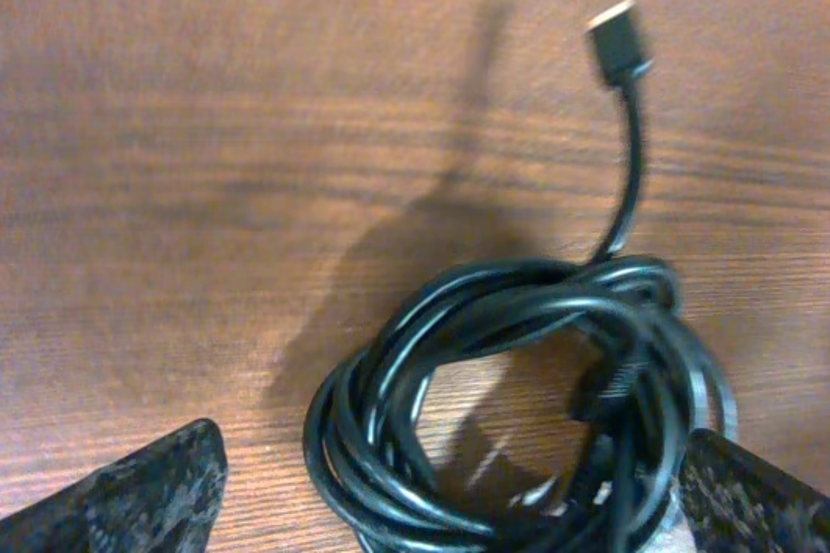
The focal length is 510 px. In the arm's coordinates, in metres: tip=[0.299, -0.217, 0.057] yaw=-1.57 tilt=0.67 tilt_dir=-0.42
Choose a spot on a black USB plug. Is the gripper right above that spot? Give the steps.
Black USB plug: pixel (621, 50)
Where the gripper would land: (406, 418)
Offset right in the picture ≈ 0.057 m
Offset up in the picture ≈ 0.108 m
Picture right, in the arm's axes = (cos(yaw), sin(yaw)) = (cos(-1.57), sin(-1.57)) = (0.001, -1.000)
Picture up, in the arm's axes = (-sin(yaw), cos(yaw)) = (1.000, 0.001)
Move = offset right × picture right + offset up × picture up = 0.057 × (0.001, -1.000) + 0.108 × (1.000, 0.001) = (0.108, -0.057) m
Goal = tip + move = (0.299, -0.217) + (0.108, -0.057) = (0.407, -0.274) m
Distance to move = √(0.108² + (-0.057)²) = 0.122 m
Lined up (within 0.02 m)? 0.122 ≥ 0.02, so no
